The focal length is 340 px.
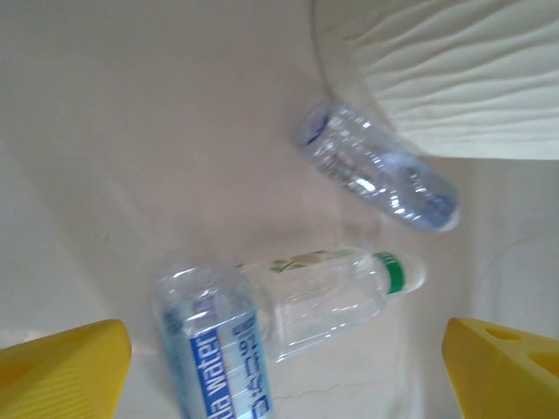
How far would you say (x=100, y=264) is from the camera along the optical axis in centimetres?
21.1

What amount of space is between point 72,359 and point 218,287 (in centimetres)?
14.2

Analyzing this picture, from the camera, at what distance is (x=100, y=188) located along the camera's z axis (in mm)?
208

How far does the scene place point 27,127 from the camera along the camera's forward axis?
0.187m

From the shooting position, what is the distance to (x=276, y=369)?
0.934 feet

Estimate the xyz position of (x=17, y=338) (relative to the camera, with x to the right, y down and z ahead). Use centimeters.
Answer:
(-14.9, 7.3, 19.3)

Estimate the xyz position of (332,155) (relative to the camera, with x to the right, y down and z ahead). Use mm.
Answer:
(37, -37, 241)

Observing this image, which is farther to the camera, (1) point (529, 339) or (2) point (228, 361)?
(2) point (228, 361)

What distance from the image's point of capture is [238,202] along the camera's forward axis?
25.5 cm

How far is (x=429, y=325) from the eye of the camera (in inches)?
15.17

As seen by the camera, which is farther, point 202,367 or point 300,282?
point 300,282

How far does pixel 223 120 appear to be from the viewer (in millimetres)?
243

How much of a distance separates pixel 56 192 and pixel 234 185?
0.111m

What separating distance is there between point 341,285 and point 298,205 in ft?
0.246

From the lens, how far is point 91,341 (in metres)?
0.078

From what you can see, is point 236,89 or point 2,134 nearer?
point 2,134

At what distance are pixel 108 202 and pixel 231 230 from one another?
0.084 m

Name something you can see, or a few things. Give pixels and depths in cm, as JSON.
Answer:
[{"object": "blue-label bottle", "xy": [218, 350], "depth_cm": 19.4}, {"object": "green-cap bottle", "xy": [323, 297], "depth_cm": 23.2}]
